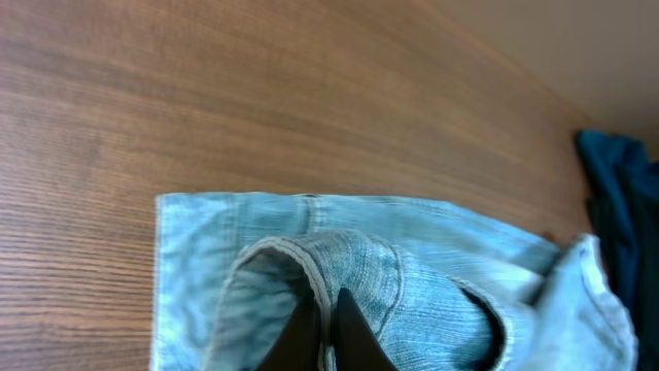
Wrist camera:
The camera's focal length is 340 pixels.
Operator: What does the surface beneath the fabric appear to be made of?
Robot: It appears to be made of wood, or of a material with a wood-grain finish.
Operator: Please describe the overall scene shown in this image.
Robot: A light blue, denim-like cloth item with visible seams lies folded and bunched on a brown wood-grain surface. The dark tips of a gripper reach in from the bottom edge, close to a raised fold of the cloth. A darker blue or black fabric is partly visible at the right edge, and parts of the view are blurred.
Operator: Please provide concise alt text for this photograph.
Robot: A crumpled light blue cloth item lies on a brown wood-grain surface, with dark gripper tips at the bottom edge and a darker fabric at the right.
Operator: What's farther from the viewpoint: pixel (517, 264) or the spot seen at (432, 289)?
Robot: pixel (517, 264)
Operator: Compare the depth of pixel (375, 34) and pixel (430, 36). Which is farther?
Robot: pixel (430, 36)
